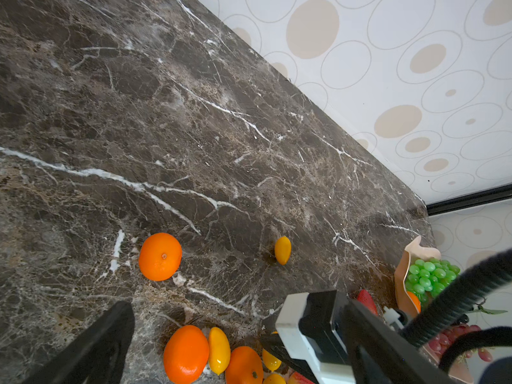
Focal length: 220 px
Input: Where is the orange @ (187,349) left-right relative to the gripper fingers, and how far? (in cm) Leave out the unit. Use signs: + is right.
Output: -4.5
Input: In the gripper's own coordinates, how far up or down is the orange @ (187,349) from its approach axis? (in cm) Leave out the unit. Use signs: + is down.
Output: 12.6
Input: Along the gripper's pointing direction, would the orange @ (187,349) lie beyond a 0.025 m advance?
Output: yep
